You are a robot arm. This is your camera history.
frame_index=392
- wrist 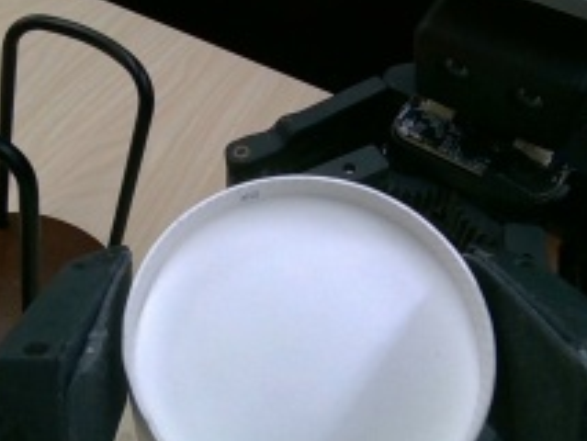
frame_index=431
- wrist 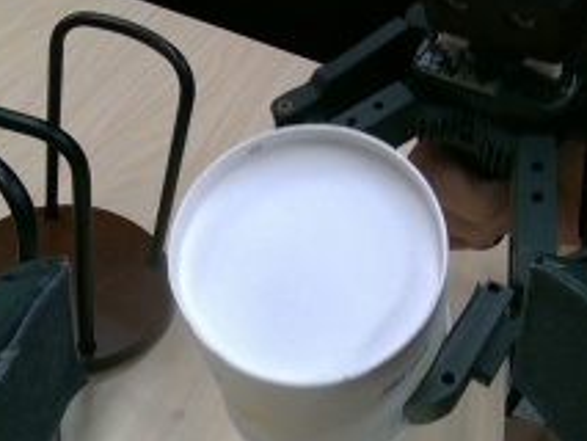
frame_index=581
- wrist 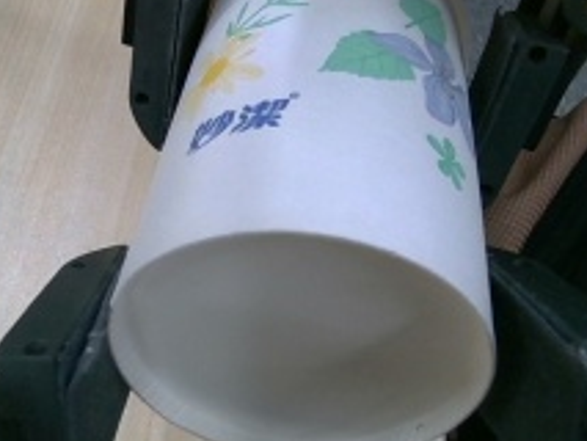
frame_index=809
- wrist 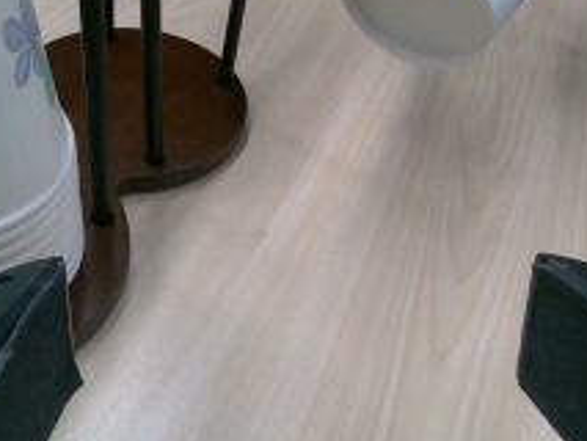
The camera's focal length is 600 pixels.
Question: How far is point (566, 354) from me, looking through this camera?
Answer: 84 millimetres

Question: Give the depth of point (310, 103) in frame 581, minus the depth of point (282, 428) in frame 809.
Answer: -112 millimetres

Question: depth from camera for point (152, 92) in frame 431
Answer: 462 millimetres

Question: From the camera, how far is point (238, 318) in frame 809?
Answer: 210 millimetres

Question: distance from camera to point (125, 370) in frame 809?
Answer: 188 millimetres

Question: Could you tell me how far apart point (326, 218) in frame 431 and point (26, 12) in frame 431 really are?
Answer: 493 millimetres

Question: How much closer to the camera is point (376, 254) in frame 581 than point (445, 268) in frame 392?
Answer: 27 millimetres

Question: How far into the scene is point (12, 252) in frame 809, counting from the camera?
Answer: 157 millimetres

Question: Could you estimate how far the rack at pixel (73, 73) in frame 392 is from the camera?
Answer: 455 millimetres

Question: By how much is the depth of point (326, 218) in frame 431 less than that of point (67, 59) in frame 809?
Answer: 157 millimetres

